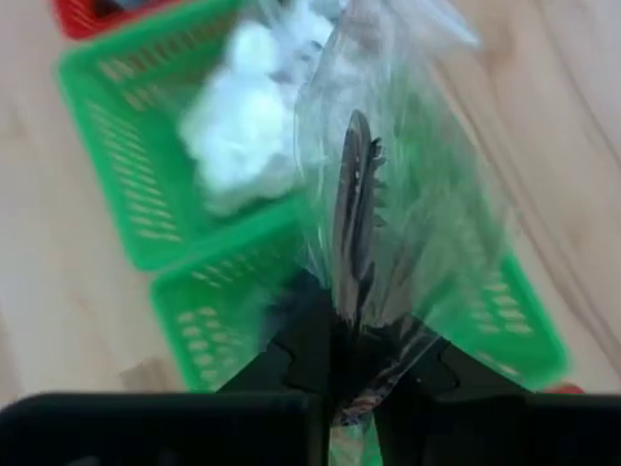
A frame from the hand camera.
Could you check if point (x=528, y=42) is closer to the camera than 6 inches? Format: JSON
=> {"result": false}
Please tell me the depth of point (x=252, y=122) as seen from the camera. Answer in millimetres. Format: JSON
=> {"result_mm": 195}
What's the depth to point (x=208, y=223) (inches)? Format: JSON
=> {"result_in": 9.4}
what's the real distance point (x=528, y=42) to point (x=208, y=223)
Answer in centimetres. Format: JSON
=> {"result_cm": 22.6}
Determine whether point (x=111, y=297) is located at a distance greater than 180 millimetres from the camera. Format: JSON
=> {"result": true}
